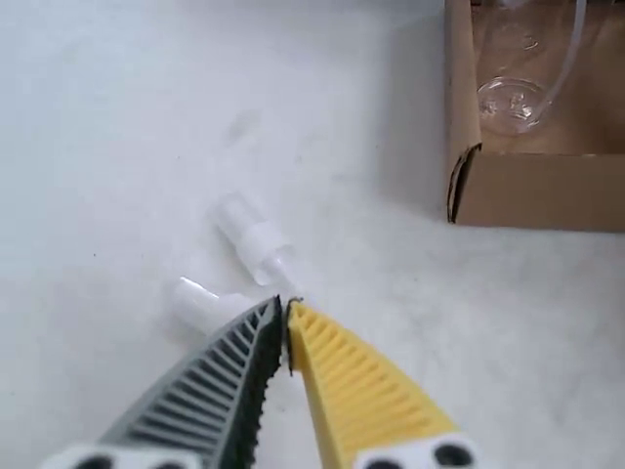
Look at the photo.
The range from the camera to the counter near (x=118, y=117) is 26.8 cm.
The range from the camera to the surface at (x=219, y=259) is 20.6 cm.
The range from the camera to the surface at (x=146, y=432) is 8.1 cm.
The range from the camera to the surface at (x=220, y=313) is 18.6 cm.
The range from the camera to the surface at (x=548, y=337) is 16.7 cm.
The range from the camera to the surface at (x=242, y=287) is 19.7 cm.
